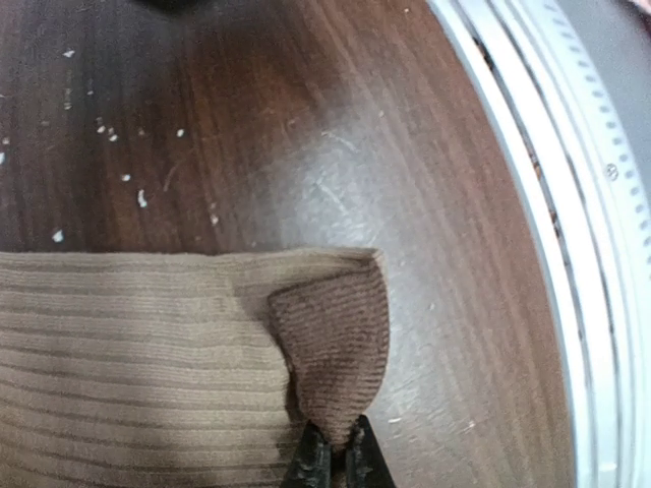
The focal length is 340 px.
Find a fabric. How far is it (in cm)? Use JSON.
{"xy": [329, 322], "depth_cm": 9.1}
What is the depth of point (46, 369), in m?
0.073
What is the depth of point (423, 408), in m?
0.106
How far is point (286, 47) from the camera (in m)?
0.107
